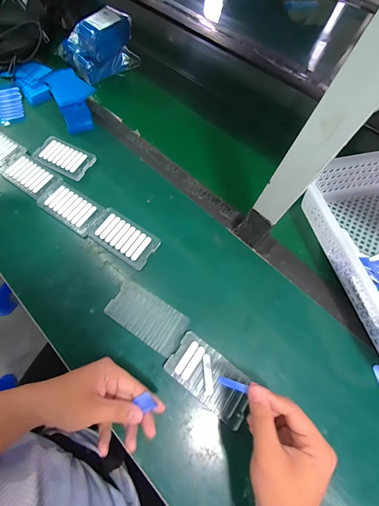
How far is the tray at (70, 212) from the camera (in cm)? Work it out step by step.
Edge pixels: (45, 190), (93, 223)
Physical size: about 11.2 cm
Size in pixels = sqrt((93 - 45)^2 + (223 - 190)^2) = 58 px
Focal length: about 260 px
Distance from the camera = focal length * physical size / size in pixels = 260 * 11.2 / 58 = 50.2 cm
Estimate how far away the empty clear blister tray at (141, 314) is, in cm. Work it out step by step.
Edge pixels: (110, 300), (176, 348)
Physical size: about 13.0 cm
Size in pixels = sqrt((176 - 110)^2 + (348 - 300)^2) = 82 px
Distance from the camera = focal length * physical size / size in pixels = 260 * 13.0 / 82 = 41.2 cm
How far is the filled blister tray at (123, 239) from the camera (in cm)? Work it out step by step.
Edge pixels: (96, 221), (148, 257)
Physical size: about 11.6 cm
Size in pixels = sqrt((148 - 96)^2 + (257 - 221)^2) = 63 px
Distance from the camera = focal length * physical size / size in pixels = 260 * 11.6 / 63 = 47.9 cm
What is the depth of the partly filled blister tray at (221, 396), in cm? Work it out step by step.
Edge pixels: (170, 356), (244, 419)
Physical size: about 14.1 cm
Size in pixels = sqrt((244 - 170)^2 + (419 - 356)^2) = 97 px
Distance from the camera = focal length * physical size / size in pixels = 260 * 14.1 / 97 = 37.8 cm
